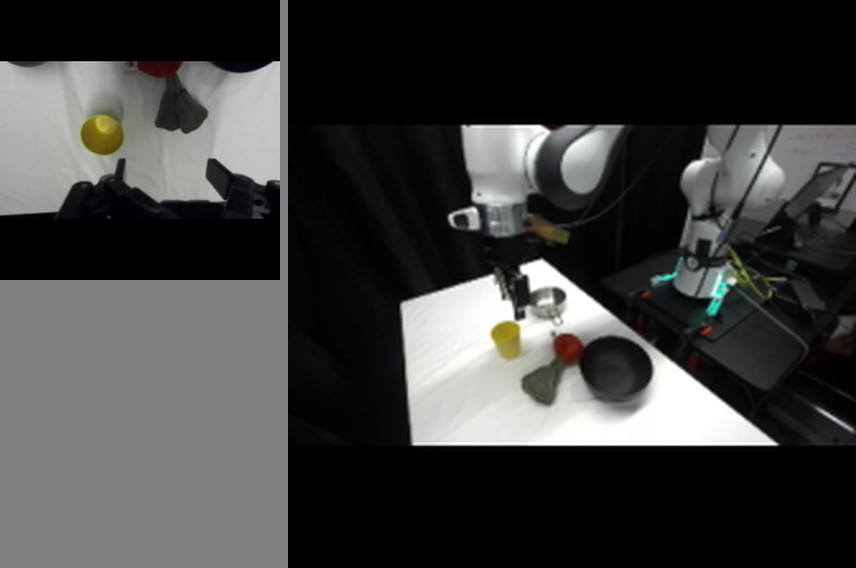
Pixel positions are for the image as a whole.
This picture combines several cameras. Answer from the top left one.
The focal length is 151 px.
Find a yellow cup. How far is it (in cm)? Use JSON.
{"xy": [101, 134], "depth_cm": 34.6}
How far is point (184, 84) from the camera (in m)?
0.316
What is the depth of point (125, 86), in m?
0.313
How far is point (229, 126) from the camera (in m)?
0.359
